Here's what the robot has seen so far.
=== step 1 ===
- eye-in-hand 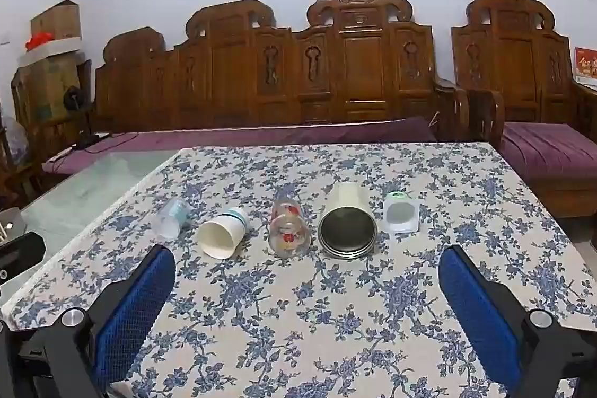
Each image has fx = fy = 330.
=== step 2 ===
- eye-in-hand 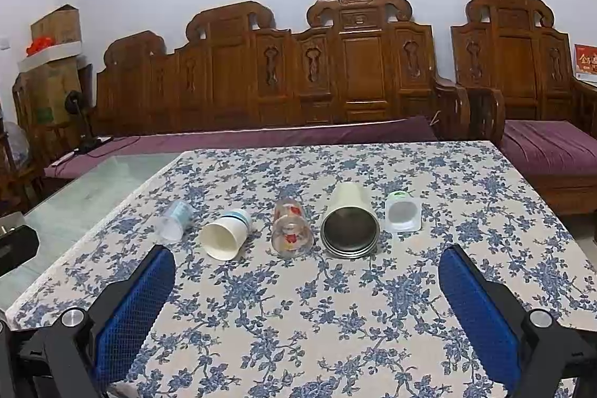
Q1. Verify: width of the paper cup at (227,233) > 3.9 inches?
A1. No.

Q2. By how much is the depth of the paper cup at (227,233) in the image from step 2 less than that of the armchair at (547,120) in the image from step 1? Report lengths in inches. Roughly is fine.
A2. 32

